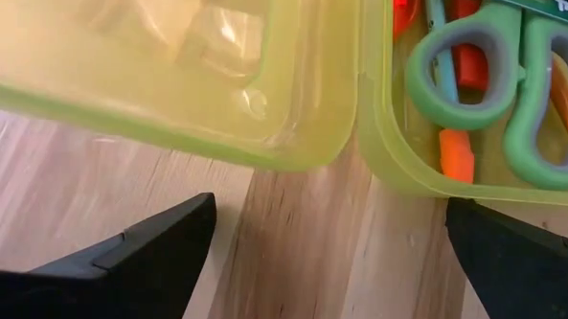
(1) Looking at this photo, what's the depth of the orange marker at pixel (459, 148)? Tell me briefly.
Solution: Somewhere near 11 cm.
(2) The orange marker at pixel (459, 148) — left of the gripper or not? (Y/N)
Solution: N
